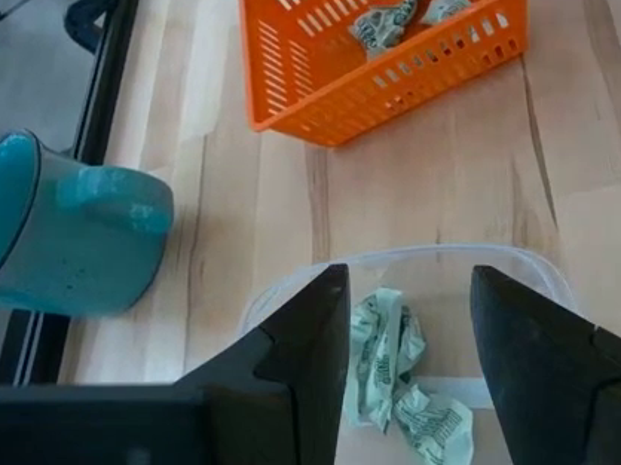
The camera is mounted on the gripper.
Poking the teal cup so it moves away from the image's vertical centre line: left or right side?
right
If this image were split down the middle into two tiles, which tile would lack the teal cup, left or right?
right
